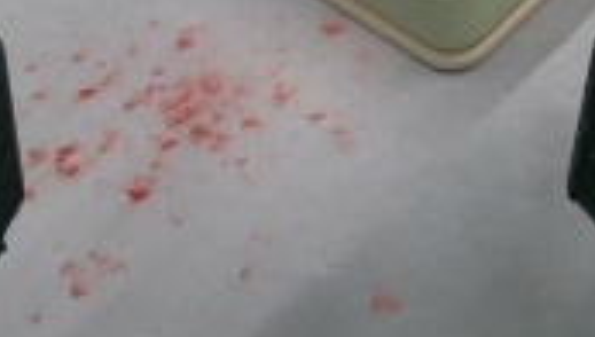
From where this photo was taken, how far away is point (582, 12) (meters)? Maybe 0.135 meters.
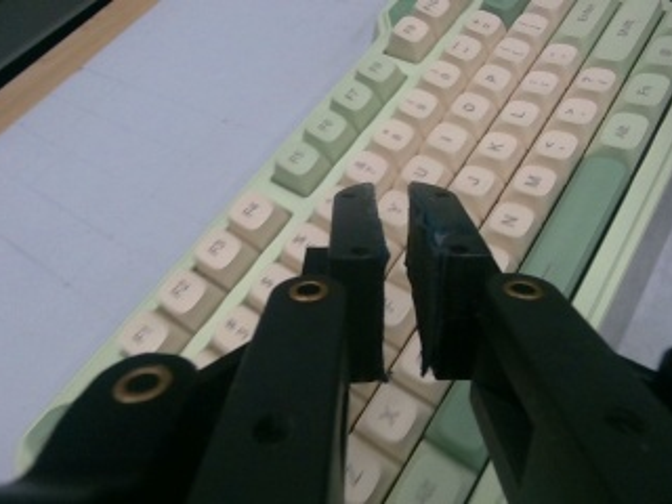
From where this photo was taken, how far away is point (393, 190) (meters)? Maybe 0.171 meters.
